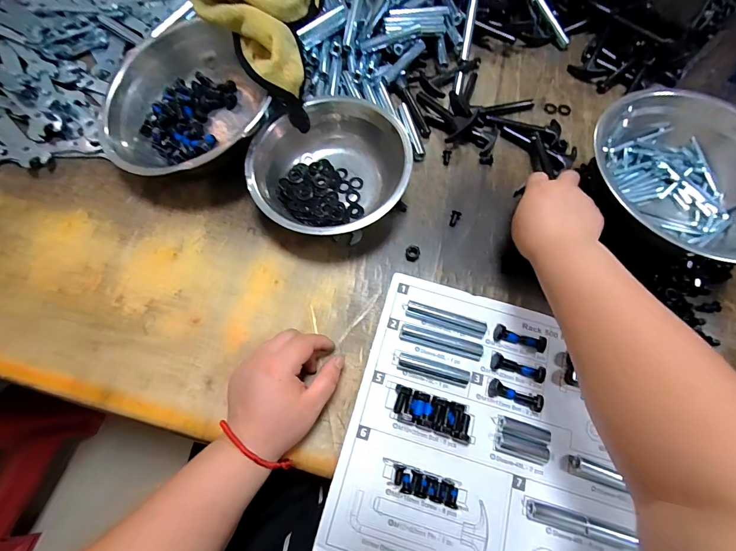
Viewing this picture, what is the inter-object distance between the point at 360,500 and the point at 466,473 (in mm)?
105

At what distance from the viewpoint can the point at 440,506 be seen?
332 millimetres

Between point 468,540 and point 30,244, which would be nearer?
point 468,540

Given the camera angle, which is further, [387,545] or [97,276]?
[97,276]

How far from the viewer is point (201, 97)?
1.544 ft

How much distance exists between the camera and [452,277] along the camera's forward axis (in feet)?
1.376

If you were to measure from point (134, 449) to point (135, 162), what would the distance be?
3.431 ft

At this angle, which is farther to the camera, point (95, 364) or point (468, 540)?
point (95, 364)

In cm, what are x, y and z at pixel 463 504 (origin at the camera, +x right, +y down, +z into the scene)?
(9.0, 21.6, 33.4)

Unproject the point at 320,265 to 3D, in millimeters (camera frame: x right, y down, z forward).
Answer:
(-57, -12, 422)

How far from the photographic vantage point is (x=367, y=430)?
354 mm

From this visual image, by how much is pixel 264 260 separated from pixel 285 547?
29.7 centimetres

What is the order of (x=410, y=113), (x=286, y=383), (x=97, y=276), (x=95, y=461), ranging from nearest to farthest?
1. (x=286, y=383)
2. (x=97, y=276)
3. (x=410, y=113)
4. (x=95, y=461)

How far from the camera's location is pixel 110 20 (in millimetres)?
538

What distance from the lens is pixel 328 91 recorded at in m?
0.489

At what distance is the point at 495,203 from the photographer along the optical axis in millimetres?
459

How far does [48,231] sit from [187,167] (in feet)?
0.673

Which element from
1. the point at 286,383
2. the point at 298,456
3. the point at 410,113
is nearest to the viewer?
the point at 286,383

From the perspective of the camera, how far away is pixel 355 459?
344mm

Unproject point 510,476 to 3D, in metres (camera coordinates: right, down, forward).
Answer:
(0.138, 0.195, 0.344)

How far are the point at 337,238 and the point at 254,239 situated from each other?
10.2 centimetres

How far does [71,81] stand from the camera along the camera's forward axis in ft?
1.629

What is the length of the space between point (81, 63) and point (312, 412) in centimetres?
60.1
